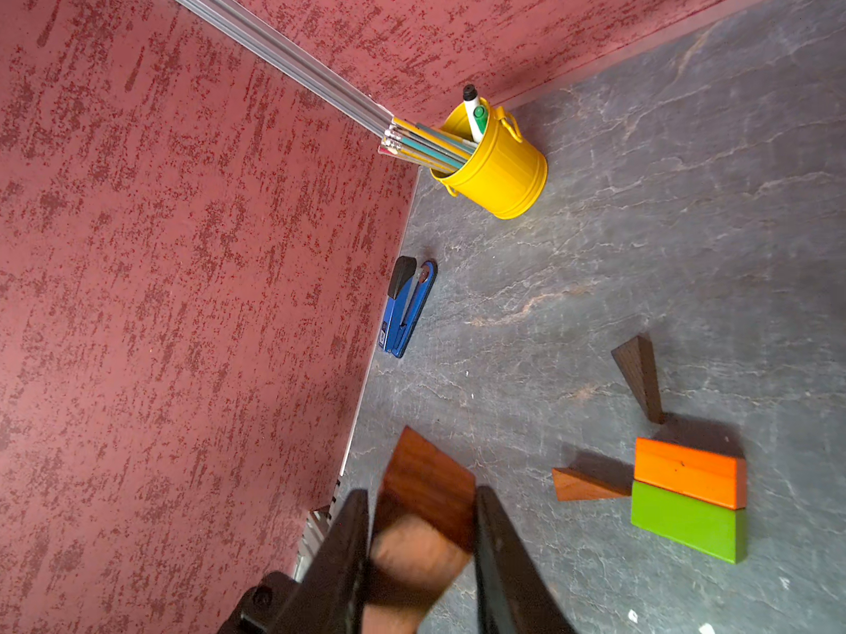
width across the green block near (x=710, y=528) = 3.0 centimeters
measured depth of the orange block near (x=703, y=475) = 24.3 centimeters
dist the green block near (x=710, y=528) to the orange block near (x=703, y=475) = 3.0 centimeters
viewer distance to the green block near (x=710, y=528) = 23.4 centimeters
